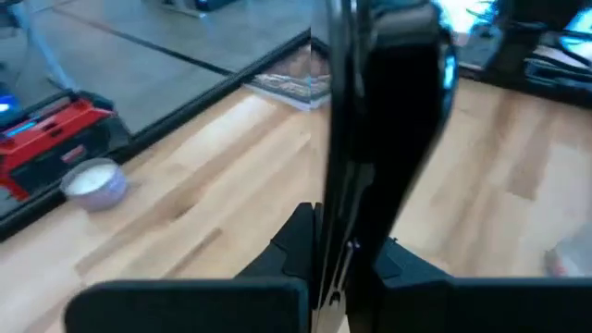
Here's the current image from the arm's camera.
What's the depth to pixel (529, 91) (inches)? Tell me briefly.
17.8 in, roughly.
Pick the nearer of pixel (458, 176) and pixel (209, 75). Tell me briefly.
It looks like pixel (458, 176) is nearer.
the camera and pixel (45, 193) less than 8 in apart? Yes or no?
No
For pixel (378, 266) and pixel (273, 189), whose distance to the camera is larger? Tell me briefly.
Pixel (273, 189) is further.
